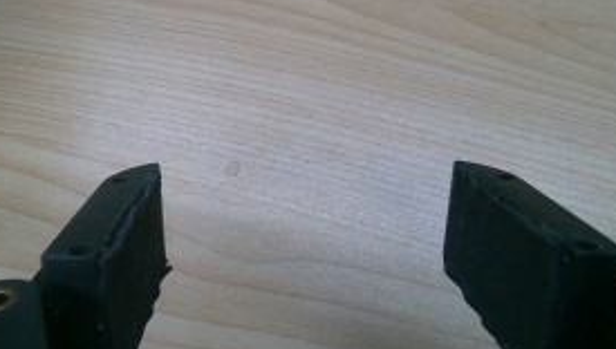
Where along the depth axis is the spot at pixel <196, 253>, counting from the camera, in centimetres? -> 14.7 centimetres
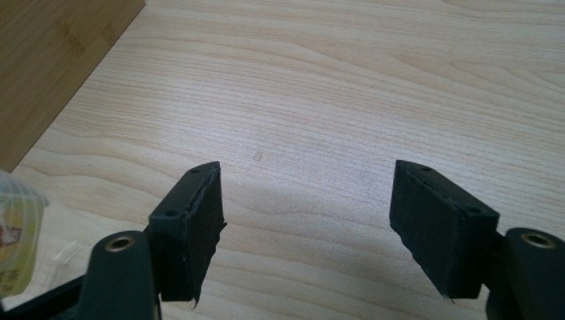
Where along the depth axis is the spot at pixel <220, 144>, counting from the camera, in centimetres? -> 16.1 centimetres
